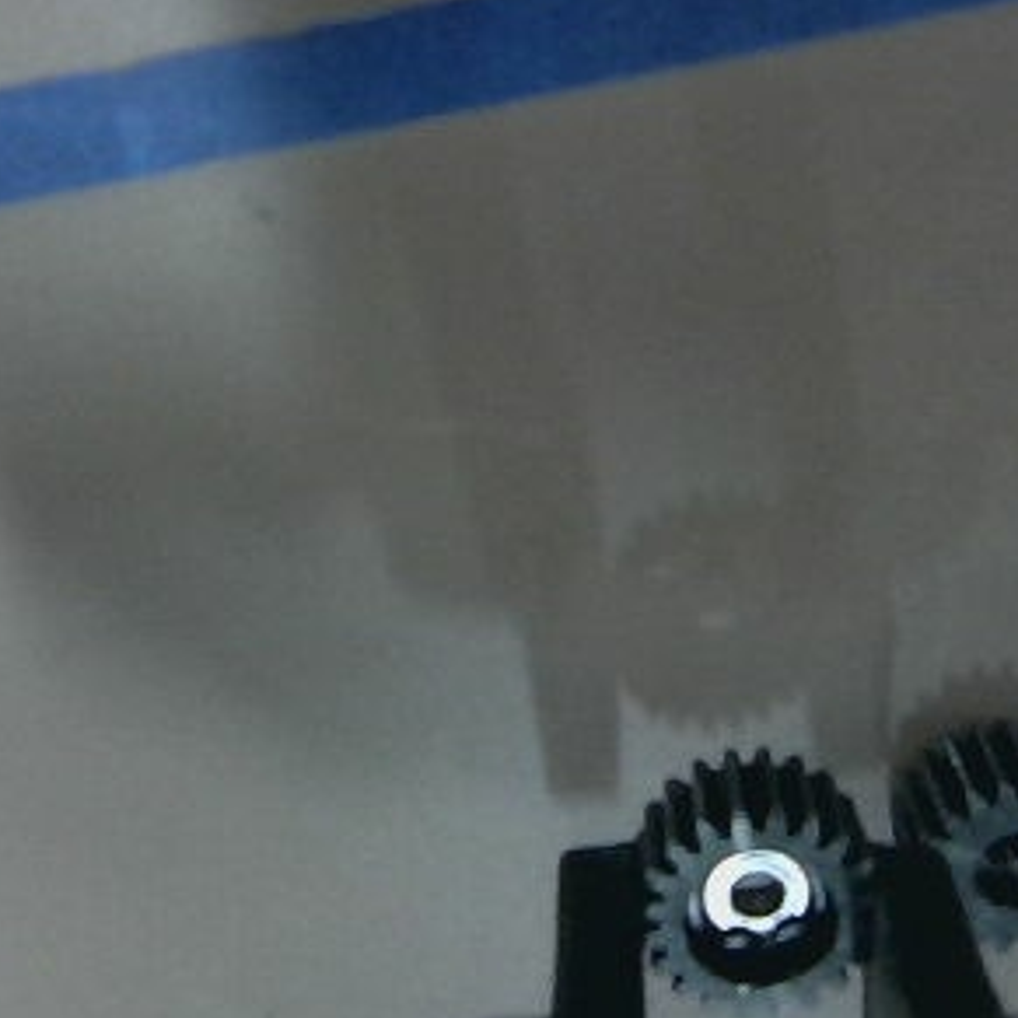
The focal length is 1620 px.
<question>open gripper how much for the small black toothed bearing gear @ (750, 848)? Answer in cm. A rough figure will do.</question>
<answer>2 cm</answer>
